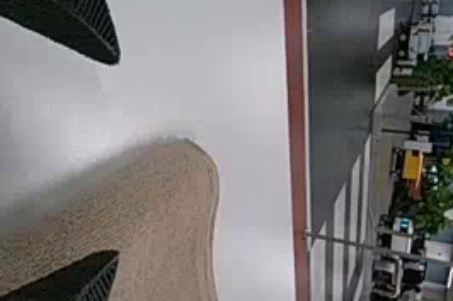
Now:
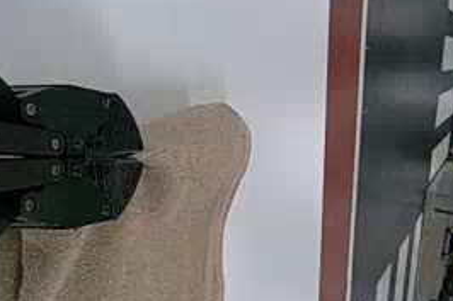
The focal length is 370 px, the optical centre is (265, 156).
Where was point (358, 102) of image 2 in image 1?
[302, 21]
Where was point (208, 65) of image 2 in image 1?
out of view
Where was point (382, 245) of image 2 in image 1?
[336, 167]
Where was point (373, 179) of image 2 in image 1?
[323, 102]
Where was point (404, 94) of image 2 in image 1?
[347, 13]
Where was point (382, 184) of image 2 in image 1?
[332, 107]
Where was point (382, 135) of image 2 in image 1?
[328, 56]
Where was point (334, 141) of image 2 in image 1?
hidden
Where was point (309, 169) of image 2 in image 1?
[268, 4]
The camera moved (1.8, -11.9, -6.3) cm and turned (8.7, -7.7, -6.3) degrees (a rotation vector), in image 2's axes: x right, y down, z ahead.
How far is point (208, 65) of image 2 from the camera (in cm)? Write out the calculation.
In image 1: out of view, so can't triangulate
Depth ≈ 31.1 cm
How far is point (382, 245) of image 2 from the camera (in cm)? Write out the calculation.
In image 1: (336, 167)
Lens distortion: small
Without the rotation = (336, 167) rotated by (-8.7, 7.7, 6.3) degrees = (386, 236)
Disparity in y = 236 - 245 = -9 px, too small to triangulate
Depth ≈ 427.0 cm
